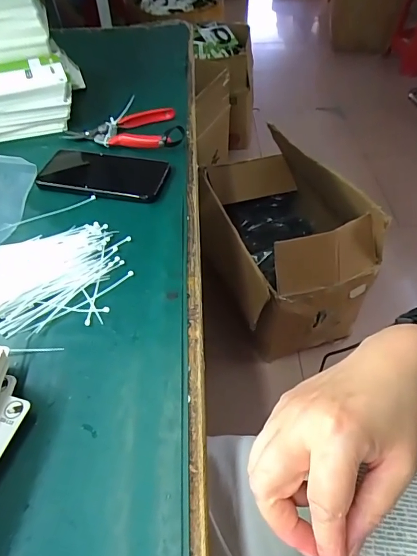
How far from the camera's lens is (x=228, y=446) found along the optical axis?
1.453ft

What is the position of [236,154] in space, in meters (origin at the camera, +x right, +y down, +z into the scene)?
(0.135, -0.602, 1.908)

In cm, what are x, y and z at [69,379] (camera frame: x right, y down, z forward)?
(-11.5, 8.4, 32.5)

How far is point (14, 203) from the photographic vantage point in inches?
17.92

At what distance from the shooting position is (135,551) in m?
0.247

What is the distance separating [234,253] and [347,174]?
945 millimetres

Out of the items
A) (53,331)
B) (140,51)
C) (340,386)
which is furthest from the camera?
(140,51)

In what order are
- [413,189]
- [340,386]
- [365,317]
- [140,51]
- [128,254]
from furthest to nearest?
1. [413,189]
2. [365,317]
3. [140,51]
4. [128,254]
5. [340,386]

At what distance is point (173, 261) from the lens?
403mm

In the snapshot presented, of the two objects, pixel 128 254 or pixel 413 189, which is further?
pixel 413 189

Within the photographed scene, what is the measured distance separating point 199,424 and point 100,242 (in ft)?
0.712

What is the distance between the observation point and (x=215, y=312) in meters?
1.185

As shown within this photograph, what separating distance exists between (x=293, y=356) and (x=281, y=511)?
997mm

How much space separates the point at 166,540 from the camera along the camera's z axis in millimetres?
249

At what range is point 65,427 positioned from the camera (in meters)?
0.298

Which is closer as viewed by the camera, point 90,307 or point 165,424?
point 165,424

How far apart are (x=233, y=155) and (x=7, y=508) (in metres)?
1.825

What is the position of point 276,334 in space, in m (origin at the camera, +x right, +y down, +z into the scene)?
(0.193, 0.159, 1.112)

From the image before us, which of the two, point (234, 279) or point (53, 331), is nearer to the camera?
point (53, 331)

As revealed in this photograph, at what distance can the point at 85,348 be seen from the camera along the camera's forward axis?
343 millimetres

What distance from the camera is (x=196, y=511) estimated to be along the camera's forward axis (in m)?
0.262

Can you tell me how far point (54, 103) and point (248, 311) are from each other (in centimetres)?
68.9

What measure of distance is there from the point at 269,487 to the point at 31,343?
23.9 centimetres
